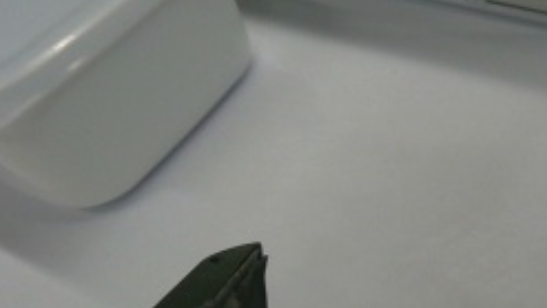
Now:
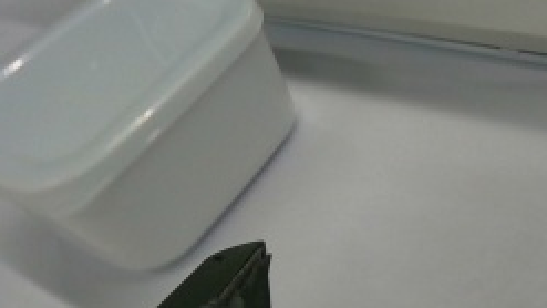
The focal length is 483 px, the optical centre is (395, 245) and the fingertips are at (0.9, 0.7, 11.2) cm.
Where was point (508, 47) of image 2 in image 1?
out of view
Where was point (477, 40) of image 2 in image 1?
out of view
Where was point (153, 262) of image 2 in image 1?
[88, 202]
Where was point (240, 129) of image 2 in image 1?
[189, 62]
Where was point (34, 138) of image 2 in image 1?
out of view
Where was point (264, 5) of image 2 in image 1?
out of view
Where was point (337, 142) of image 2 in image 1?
[297, 86]
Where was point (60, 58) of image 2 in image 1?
out of view
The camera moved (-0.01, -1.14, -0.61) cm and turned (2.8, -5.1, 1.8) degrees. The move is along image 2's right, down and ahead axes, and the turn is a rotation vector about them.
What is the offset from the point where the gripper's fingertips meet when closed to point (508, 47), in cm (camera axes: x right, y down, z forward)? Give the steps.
Match in image 1: out of view, so can't triangulate
Depth ≈ 23.7 cm
Right of the camera = (x − centre x) × depth / focal length = (508 − 395) × 23.7 / 483 = 5.5 cm
Down from the camera = (y − centre y) × depth / focal length = (47 − 245) × 23.7 / 483 = -9.7 cm
Offset = (right, down, depth) − fingertips = (5.5, -9.7, 23.7) − (0.9, 0.7, 11.2) = (4.6, -10.4, 12.5) cm
Between the fingers? no
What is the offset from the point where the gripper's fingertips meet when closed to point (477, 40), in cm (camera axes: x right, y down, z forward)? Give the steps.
Match in image 1: out of view, so can't triangulate
Depth ≈ 24.3 cm
Right of the camera = (x − centre x) × depth / focal length = (477 − 395) × 24.3 / 483 = 4.1 cm
Down from the camera = (y − centre y) × depth / focal length = (40 − 245) × 24.3 / 483 = -10.3 cm
Offset = (right, down, depth) − fingertips = (4.1, -10.3, 24.3) − (0.9, 0.7, 11.2) = (3.2, -11.0, 13.1) cm
Between the fingers? no
